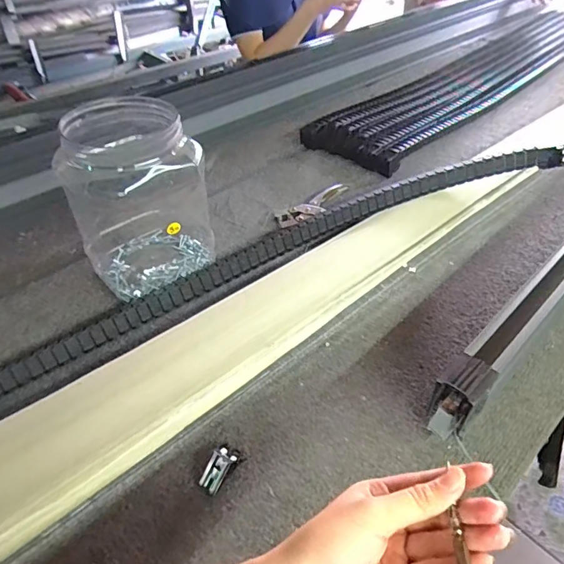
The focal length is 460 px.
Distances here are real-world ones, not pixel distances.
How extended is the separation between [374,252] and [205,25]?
7.998 ft

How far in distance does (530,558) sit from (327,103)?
4.762 ft

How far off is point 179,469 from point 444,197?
0.560 m

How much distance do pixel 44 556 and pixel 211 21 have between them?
2735 millimetres

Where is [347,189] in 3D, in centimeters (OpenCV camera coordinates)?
(11.9, -16.9, 83.9)

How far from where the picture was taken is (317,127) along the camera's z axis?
94.4 centimetres

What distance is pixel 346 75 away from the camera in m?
1.227

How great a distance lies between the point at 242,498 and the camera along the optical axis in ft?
1.447

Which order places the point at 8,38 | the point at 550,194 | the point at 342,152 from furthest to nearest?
the point at 8,38, the point at 342,152, the point at 550,194

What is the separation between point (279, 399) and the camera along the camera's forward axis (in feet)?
1.699

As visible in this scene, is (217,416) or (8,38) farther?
(8,38)

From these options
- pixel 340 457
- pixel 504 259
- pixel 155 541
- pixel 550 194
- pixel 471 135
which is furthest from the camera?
pixel 471 135

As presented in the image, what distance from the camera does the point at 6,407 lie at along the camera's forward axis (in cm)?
53.5

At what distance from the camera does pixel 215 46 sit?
264.1cm

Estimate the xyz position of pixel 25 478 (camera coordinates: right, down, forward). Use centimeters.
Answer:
(-23.0, 17.6, 41.4)

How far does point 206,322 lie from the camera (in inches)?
20.91

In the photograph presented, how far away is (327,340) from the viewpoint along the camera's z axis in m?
0.579

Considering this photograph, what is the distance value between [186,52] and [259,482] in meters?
2.550

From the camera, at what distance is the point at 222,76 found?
0.989 meters

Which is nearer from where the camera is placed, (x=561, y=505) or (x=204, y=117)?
(x=204, y=117)

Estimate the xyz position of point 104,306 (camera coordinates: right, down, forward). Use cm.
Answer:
(-24.8, 3.4, 64.4)

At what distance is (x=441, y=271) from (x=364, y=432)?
0.295 meters

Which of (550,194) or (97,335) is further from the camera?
(550,194)
